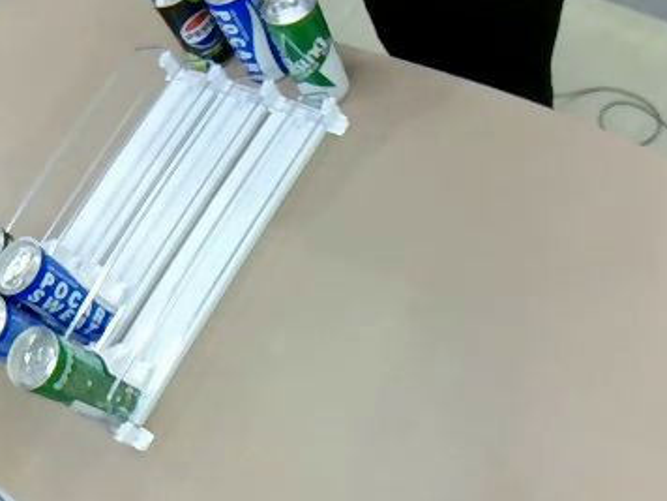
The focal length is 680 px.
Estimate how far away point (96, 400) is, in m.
0.57
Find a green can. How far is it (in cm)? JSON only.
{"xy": [53, 368], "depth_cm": 50.8}
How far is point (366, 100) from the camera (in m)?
0.66
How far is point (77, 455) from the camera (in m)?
0.64
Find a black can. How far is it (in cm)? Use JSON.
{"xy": [178, 2], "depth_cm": 64.2}
